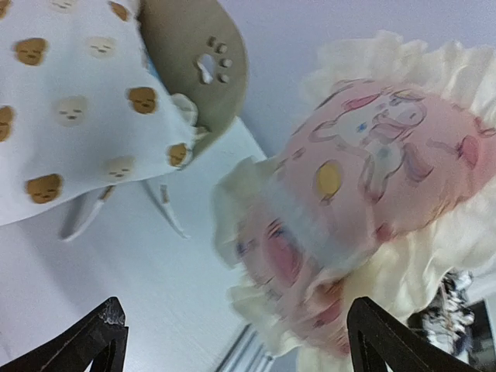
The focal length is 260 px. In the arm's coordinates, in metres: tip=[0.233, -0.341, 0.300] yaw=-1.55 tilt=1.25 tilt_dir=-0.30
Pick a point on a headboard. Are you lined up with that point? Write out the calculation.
Headboard: at (181, 30)
Spot straight below the gripper: (83, 328)
Offset right in the picture ≈ -0.045 m (measured parallel to the ground, though from here the point appears right of the landing spot)
Offset up in the picture ≈ 0.431 m
Picture right, in the arm's axes = (cos(yaw), sin(yaw)) = (cos(-1.55), sin(-1.55)) = (0.021, -1.000)
Picture up, in the arm's axes = (-sin(yaw), cos(yaw)) = (1.000, 0.021)
Move = offset right × picture right + offset up × picture up = -0.045 × (0.021, -1.000) + 0.431 × (1.000, 0.021) = (0.430, 0.054) m
New position = tip + move = (0.233, -0.341) + (0.430, 0.054) = (0.663, -0.287) m
Length of the move = √(0.430² + 0.054²) = 0.433 m
Lined up (within 0.02 m)? 0.433 ≥ 0.02, so no
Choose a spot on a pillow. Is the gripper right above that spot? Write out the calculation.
Pillow: at (90, 122)
Spot straight below the gripper: (83, 328)
Offset right in the picture ≈ -0.084 m (measured parallel to the ground, though from here the point appears right of the landing spot)
Offset up in the picture ≈ 0.177 m
Picture right, in the arm's axes = (cos(yaw), sin(yaw)) = (cos(-1.55), sin(-1.55)) = (0.021, -1.000)
Picture up, in the arm's axes = (-sin(yaw), cos(yaw)) = (1.000, 0.021)
Move = offset right × picture right + offset up × picture up = -0.084 × (0.021, -1.000) + 0.177 × (1.000, 0.021) = (0.175, 0.088) m
New position = tip + move = (0.233, -0.341) + (0.175, 0.088) = (0.408, -0.253) m
Length of the move = √(0.175² + 0.088²) = 0.196 m
Lined up (within 0.02 m)? 0.196 ≥ 0.02, so no
